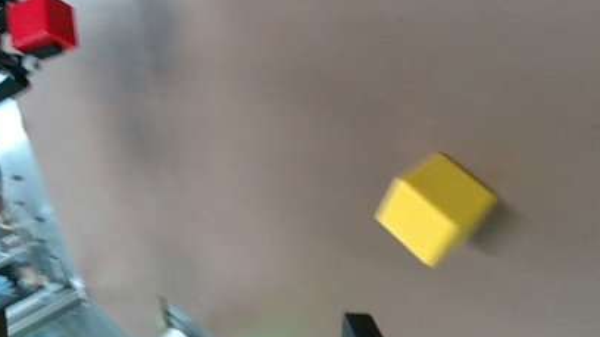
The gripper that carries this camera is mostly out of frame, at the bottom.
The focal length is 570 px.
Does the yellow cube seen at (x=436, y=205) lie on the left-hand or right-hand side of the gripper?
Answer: Right
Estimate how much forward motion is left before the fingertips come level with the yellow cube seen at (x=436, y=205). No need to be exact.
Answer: Approximately 21 centimetres
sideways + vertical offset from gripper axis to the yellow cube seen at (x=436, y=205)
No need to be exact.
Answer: Right by 16 centimetres, down by 2 centimetres
